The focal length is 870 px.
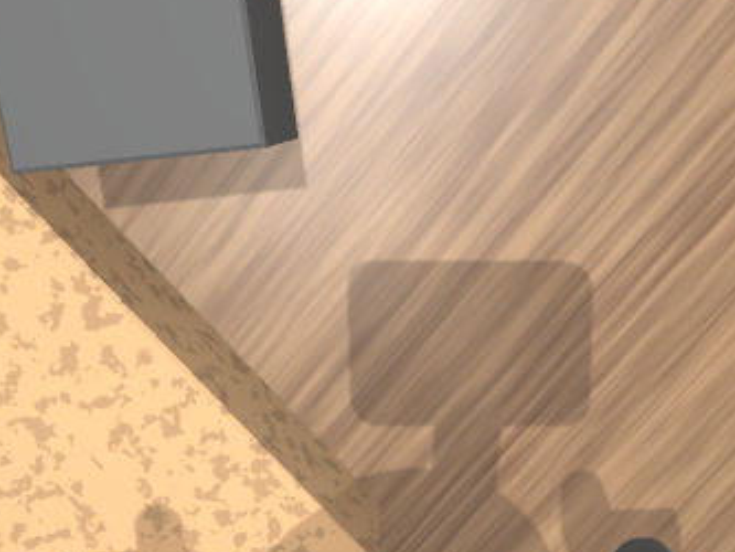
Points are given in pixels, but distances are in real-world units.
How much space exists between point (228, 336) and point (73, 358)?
0.04 metres

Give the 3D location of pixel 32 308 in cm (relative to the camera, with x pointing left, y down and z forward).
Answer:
(6.7, 0.7, 18.0)

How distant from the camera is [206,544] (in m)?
0.19

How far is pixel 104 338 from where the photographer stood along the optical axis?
18.0 centimetres

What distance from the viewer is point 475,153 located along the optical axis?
198mm

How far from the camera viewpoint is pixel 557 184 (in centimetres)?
19.9

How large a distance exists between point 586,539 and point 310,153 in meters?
0.12

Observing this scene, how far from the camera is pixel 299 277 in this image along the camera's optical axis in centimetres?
20.6

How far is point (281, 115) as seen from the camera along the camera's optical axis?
178 mm

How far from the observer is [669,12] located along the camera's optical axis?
190mm

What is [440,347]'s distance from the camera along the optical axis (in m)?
0.21

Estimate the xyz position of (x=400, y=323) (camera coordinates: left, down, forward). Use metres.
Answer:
(-0.008, 0.011, 0.207)
